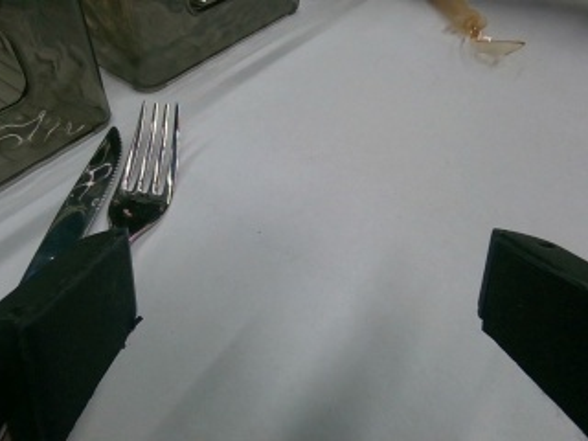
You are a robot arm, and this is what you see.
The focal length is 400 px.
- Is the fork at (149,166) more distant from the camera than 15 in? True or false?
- false
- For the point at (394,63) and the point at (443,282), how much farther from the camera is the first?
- 4.0 in
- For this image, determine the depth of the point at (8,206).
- 6.1 in
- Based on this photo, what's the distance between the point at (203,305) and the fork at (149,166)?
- 3.0 in
